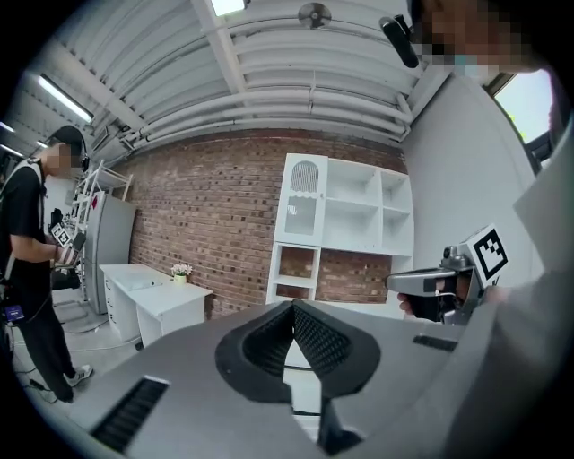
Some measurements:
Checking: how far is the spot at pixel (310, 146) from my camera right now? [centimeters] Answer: ~124.3 centimetres
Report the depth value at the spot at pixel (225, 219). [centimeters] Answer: ~119.9 centimetres
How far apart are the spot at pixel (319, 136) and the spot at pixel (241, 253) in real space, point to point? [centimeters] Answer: ~142.1 centimetres
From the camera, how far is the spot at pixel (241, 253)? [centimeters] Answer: ~114.9 centimetres
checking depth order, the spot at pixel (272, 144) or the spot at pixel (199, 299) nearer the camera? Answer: the spot at pixel (199, 299)
